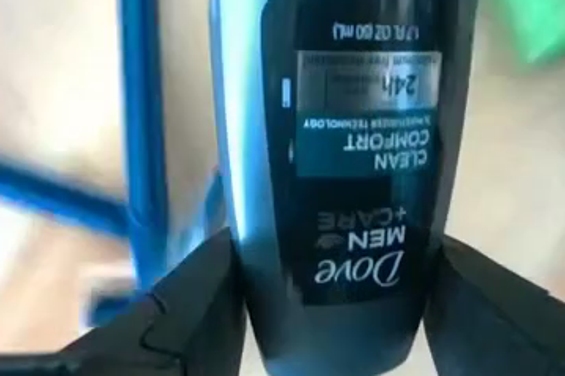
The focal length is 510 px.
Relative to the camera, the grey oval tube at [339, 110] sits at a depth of seventy-two millimetres.
